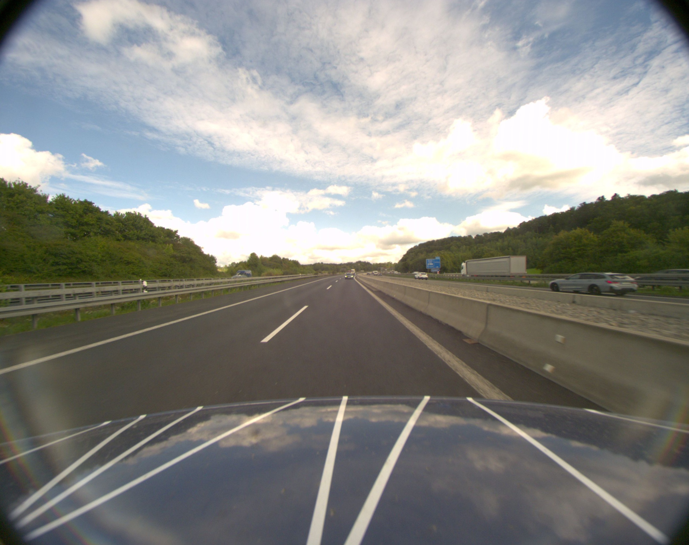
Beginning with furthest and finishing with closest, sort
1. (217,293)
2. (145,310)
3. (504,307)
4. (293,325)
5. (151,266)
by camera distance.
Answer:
(151,266)
(217,293)
(145,310)
(293,325)
(504,307)

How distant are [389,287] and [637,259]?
38.1m

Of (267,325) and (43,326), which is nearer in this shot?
(267,325)

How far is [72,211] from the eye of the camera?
112 feet

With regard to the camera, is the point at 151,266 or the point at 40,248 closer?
the point at 40,248

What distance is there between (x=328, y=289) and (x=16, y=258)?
30294 mm

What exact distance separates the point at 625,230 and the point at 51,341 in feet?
186

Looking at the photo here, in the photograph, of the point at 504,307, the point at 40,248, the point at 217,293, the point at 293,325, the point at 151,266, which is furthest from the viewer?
the point at 151,266

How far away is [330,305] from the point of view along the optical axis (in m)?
11.9

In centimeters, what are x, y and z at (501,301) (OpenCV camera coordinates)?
(465, 80, 722)

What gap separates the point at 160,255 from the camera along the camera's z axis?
41.5 meters

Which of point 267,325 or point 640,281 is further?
point 640,281

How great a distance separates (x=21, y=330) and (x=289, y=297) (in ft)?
35.8

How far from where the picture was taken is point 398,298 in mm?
12896

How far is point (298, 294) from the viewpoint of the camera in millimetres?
18215

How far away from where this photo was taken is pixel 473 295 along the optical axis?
9.39 m

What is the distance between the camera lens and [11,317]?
7169mm

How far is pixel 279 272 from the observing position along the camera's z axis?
120 ft

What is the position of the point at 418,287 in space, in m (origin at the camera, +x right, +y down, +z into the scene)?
(4.37, 0.73, 14.62)

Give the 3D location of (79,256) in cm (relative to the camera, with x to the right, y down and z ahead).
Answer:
(-3040, -217, 2758)

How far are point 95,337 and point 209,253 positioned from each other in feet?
221

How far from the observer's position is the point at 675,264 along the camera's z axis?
27701mm

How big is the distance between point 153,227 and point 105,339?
2060 inches
